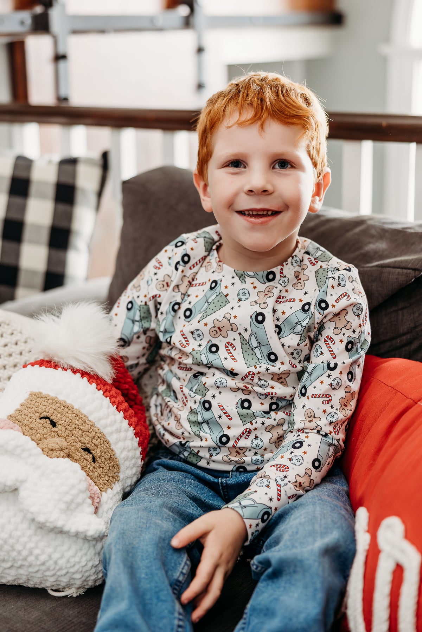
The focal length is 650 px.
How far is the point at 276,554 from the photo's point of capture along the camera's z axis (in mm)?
761

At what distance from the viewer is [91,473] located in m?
0.88

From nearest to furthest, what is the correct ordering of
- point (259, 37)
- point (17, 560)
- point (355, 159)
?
point (17, 560), point (355, 159), point (259, 37)

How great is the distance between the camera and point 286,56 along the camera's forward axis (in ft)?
13.1

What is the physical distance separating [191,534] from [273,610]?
5.8 inches

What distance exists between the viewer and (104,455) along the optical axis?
912 mm

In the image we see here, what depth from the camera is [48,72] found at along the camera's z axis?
282 cm

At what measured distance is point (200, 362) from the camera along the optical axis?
3.41ft

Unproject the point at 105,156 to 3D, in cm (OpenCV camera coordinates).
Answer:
(-28, -42, 171)

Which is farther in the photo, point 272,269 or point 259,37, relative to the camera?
point 259,37

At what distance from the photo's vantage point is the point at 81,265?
5.75 ft

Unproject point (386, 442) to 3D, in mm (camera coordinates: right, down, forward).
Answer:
(233, 168, 860)

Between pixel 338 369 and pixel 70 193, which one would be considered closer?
pixel 338 369

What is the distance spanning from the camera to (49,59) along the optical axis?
9.20ft

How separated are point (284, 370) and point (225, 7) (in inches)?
121

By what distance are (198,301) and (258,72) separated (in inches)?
15.3

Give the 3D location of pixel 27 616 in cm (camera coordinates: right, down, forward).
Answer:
(-23, 38, 81)

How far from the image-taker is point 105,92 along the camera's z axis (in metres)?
3.18

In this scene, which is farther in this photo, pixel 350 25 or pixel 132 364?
pixel 350 25

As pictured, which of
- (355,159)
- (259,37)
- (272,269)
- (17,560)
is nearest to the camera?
(17,560)

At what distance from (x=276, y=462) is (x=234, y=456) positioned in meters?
0.12

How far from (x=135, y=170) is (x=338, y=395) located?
1389mm

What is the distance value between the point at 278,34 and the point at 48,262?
2.74m
